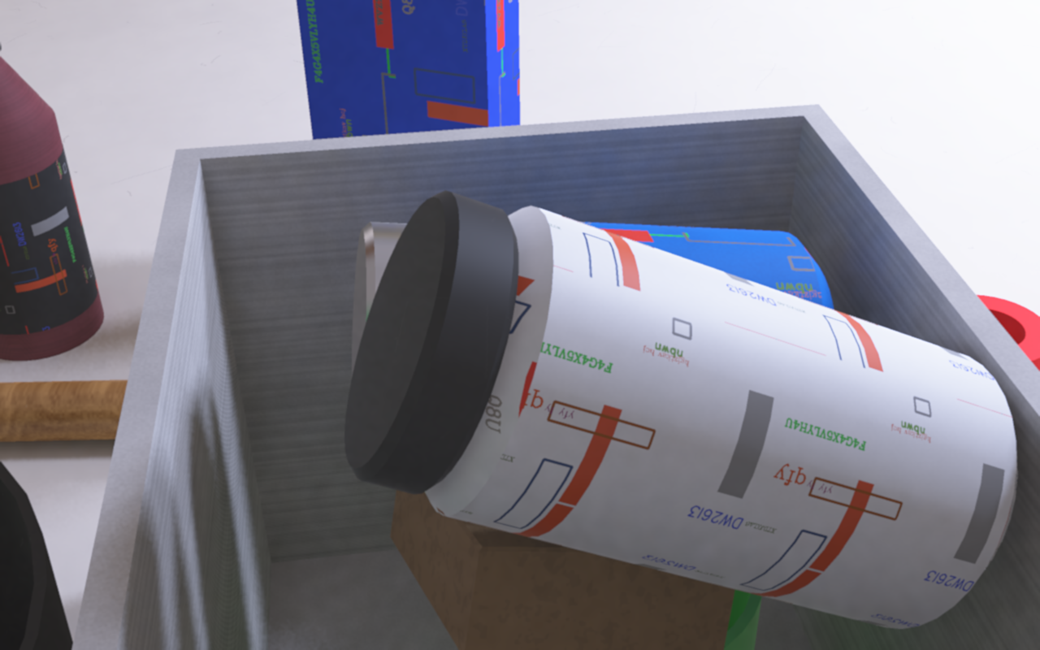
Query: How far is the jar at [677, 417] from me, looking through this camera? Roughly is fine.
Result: around 0.23 m
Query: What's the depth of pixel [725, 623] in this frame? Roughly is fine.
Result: around 0.30 m
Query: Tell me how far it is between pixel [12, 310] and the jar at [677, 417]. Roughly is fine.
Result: around 0.42 m
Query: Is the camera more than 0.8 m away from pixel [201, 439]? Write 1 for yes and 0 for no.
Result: 0
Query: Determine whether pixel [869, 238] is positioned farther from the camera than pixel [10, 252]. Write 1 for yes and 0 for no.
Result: 0
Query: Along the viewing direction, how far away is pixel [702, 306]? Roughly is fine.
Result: around 0.24 m
